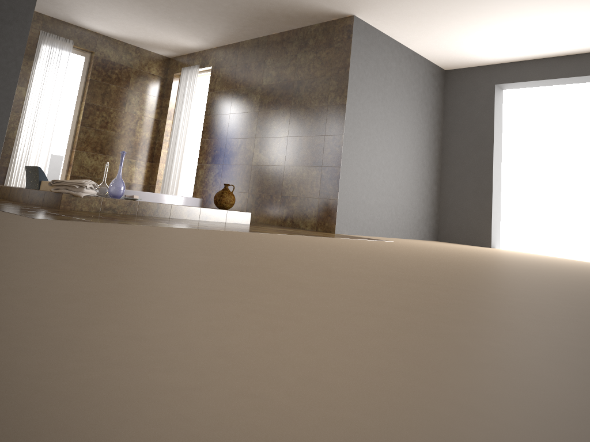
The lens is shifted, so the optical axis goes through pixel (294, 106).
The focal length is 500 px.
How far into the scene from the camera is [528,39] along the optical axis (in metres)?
6.00

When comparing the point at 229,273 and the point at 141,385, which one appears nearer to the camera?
the point at 141,385

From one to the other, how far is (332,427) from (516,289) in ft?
4.73

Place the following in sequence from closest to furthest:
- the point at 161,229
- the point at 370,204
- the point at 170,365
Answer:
the point at 170,365 → the point at 161,229 → the point at 370,204

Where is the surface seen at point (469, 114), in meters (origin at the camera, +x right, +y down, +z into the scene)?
(2.47, 0.12, 7.06)

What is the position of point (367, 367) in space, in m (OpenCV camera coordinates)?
(0.08, 0.30, 0.56)

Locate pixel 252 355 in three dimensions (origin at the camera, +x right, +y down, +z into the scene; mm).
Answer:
(-49, 281, 563)

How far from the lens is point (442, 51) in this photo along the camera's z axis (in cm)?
670

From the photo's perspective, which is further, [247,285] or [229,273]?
[229,273]

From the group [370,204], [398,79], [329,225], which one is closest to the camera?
[329,225]

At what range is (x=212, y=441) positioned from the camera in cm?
35

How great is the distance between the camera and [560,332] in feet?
3.02

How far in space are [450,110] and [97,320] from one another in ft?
23.3

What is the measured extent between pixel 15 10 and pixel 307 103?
3.50 m

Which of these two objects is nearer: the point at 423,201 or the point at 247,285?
the point at 247,285

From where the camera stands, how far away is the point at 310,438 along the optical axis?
37cm

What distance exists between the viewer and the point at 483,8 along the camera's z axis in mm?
5293

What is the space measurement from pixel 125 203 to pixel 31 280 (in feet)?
11.7

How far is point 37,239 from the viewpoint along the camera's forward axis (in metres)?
1.54

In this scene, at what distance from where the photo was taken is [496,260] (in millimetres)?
3370

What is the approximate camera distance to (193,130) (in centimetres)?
820

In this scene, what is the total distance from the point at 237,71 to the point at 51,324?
258 inches

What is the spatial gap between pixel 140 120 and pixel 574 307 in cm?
736
